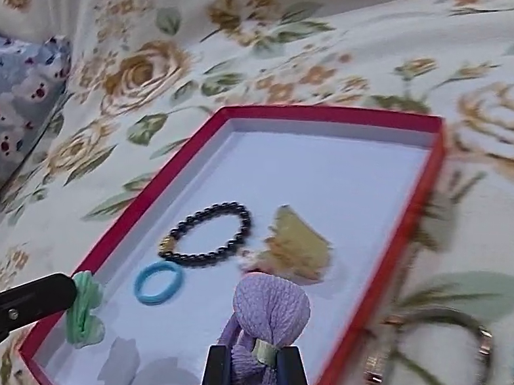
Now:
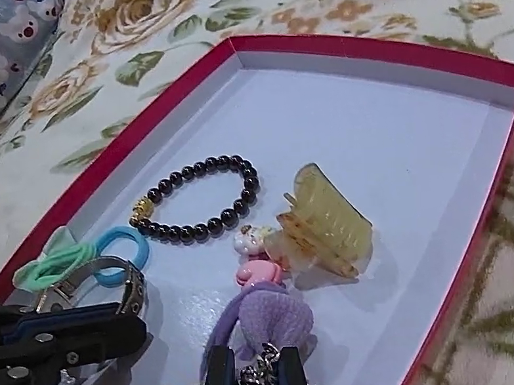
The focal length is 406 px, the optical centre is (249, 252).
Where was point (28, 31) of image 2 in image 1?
[40, 92]
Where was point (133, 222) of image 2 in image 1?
[161, 254]
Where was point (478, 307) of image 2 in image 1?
[403, 291]
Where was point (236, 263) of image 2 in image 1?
[239, 277]
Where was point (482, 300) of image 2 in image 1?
[406, 286]
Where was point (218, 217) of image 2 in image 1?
[225, 246]
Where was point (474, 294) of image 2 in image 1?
[400, 283]
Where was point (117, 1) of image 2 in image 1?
[122, 67]
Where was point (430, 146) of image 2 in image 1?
[372, 185]
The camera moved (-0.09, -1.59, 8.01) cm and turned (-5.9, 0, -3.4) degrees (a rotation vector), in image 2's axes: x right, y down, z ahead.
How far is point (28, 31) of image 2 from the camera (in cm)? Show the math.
Match in image 1: (40, 92)
Lens distortion: too large to triangulate
Depth ≈ 54.7 cm
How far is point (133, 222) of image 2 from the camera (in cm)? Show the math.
Match in image 1: (161, 254)
Lens distortion: small
Corrected for the turn = (161, 254) rotated by (5.9, 0, 3.4) degrees = (162, 207)
Parallax in x = 162 - 133 = 29 px
Pixels from centre = 162 - 249 = -87 px
Depth = (focal length × move right - pixels from centre × move ahead) / parallax = (406 × (-0.09) - (-87) × 8.01) / 29 = (-36.54 - (-696.87)) / 29 = 660.33 / 29 = 22.8 cm
